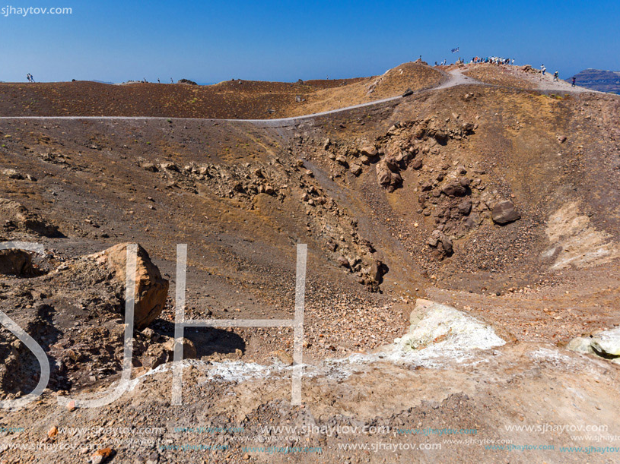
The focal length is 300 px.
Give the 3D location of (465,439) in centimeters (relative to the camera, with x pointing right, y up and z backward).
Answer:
(309, -411, -603)

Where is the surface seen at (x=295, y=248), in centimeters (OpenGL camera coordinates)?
(-96, -111, -2031)

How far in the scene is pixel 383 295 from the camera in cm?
1973

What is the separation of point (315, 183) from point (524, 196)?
1659cm

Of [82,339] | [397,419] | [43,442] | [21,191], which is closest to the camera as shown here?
[43,442]

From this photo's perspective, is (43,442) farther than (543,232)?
No

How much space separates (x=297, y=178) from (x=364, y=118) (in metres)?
11.2

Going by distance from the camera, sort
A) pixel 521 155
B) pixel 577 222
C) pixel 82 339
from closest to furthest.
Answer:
1. pixel 82 339
2. pixel 577 222
3. pixel 521 155

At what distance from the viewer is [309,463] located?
5.30m

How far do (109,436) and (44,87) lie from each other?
4214 centimetres

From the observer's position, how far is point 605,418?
257 inches

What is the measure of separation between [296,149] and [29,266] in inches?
943

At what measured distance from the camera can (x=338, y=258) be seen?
2090 centimetres

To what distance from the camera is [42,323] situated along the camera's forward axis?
294 inches

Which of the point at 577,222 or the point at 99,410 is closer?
the point at 99,410

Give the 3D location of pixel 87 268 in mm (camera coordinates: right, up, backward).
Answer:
(-7019, -1151, -9609)

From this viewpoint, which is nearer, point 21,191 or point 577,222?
point 21,191

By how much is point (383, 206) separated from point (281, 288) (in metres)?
14.1

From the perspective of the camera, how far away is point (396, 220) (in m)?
26.2

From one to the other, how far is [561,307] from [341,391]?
1379 centimetres

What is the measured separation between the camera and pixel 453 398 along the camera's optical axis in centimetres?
697

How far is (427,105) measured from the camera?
29867mm

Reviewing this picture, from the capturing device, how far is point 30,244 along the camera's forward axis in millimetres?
11148
